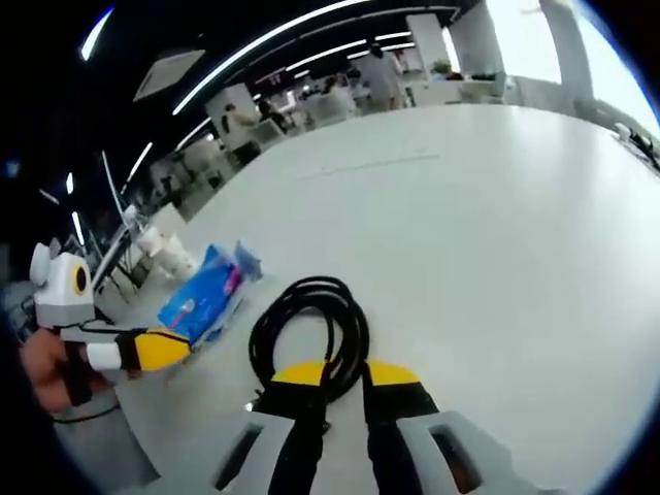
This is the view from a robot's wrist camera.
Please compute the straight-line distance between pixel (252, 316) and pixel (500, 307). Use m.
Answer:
0.229
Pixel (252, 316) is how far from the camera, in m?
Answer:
0.210
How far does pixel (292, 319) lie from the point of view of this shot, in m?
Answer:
0.191
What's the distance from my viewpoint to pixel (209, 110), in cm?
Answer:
275.4
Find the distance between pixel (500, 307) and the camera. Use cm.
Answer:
12.9
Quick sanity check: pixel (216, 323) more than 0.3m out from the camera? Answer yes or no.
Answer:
No.
